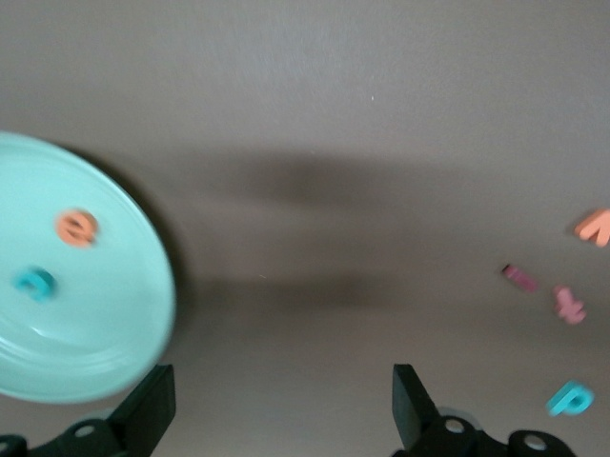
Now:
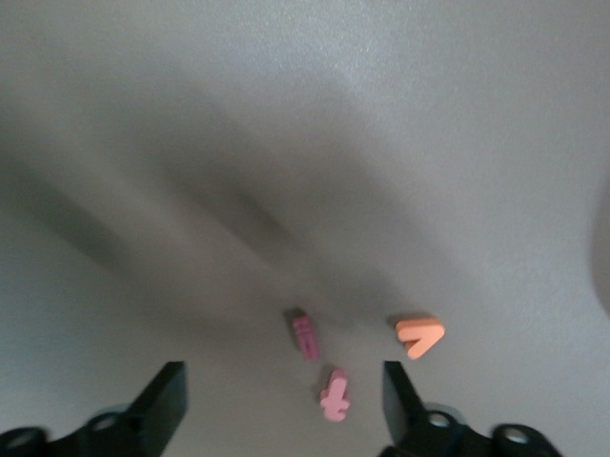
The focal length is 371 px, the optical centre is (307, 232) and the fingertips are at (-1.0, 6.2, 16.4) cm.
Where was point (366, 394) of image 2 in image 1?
[590, 287]
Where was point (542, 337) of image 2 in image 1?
out of view
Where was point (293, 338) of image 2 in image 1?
[514, 285]
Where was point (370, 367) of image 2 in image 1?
[577, 269]
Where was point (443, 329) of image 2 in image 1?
out of view
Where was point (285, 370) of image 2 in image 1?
[520, 309]
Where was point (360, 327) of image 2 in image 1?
[551, 249]
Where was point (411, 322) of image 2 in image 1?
[583, 223]
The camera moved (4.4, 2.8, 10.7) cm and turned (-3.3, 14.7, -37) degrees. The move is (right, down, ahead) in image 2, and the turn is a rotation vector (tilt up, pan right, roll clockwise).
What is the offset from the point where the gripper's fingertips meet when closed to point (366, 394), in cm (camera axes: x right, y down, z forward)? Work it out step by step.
Match in image 1: (590, 287)
Lens distortion: small, but there's too little parallax to triangulate reliably
Estimated depth ~ 22.7 cm
Right of the camera = (x - centre x) * depth / focal length = (366 - 307) * 22.7 / 371 = 3.6 cm
Down from the camera = (y - centre y) * depth / focal length = (394 - 232) * 22.7 / 371 = 9.9 cm
From the fingertips = (right, down, depth) - fingertips = (3.6, 9.9, 22.7) - (-1.0, 6.2, 16.4) = (4.6, 3.7, 6.3) cm
If I closed now, would that point be between the fingertips? no
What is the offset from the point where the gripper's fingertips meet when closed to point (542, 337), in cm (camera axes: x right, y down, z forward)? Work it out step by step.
Match in image 1: out of view, so can't triangulate
Estimated depth ~ 21.4 cm
Right of the camera ~ 13.7 cm
Down from the camera ~ 6.1 cm
From the fingertips = (right, down, depth) - fingertips = (13.7, 6.1, 21.4) - (-1.0, 6.2, 16.4) = (14.7, -0.1, 5.0) cm
If I closed now, would that point be between the fingertips? no
